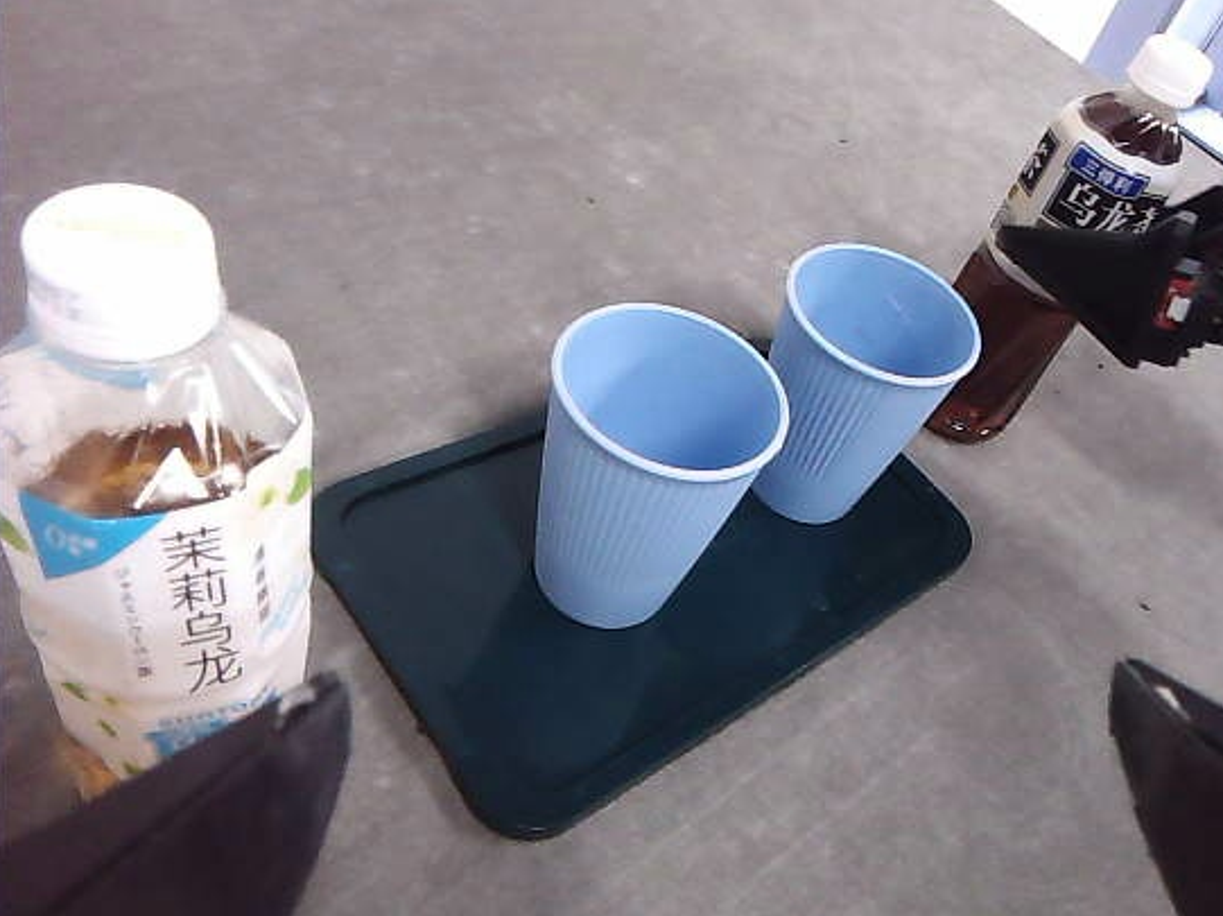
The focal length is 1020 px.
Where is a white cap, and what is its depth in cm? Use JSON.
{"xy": [120, 265], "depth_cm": 17.8}
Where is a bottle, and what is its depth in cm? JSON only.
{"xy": [1102, 170], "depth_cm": 44.1}
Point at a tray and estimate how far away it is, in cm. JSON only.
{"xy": [548, 713], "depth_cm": 37.5}
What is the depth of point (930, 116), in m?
0.811
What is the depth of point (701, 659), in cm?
41.1
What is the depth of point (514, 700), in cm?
37.5
